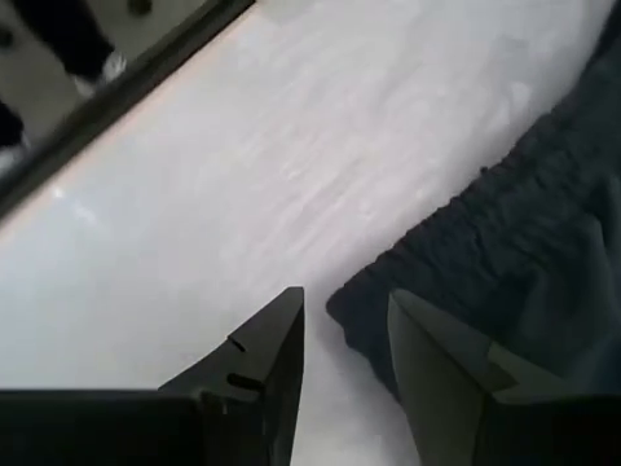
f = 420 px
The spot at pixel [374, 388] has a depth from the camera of 0.20 m.
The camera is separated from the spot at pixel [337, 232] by 0.22 m.
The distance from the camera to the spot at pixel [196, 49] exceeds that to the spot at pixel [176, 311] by 0.05 m.
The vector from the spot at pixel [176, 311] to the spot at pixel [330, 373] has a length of 0.08 m.
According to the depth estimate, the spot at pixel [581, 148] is 0.23 m from the camera.
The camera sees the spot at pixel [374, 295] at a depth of 0.20 m.
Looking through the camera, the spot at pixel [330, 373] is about 0.20 m away.
